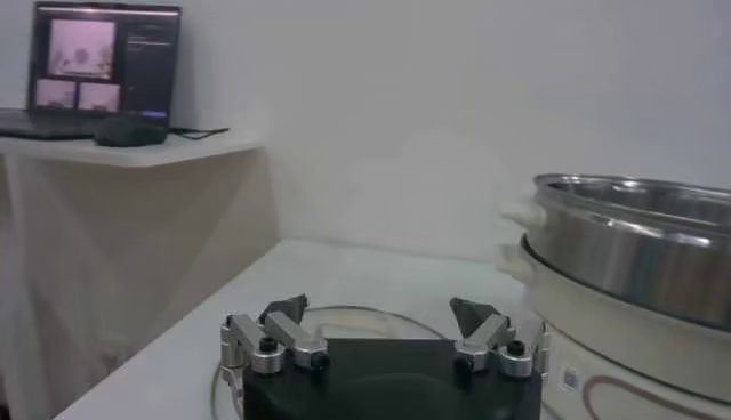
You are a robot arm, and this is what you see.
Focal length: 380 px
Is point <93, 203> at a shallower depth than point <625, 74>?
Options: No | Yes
No
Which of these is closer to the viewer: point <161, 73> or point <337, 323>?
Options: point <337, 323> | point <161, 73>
point <337, 323>
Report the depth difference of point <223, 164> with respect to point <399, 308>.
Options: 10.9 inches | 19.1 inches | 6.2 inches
10.9 inches
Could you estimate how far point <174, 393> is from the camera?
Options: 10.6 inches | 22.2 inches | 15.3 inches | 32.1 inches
15.3 inches
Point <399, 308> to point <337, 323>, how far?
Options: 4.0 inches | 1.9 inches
4.0 inches
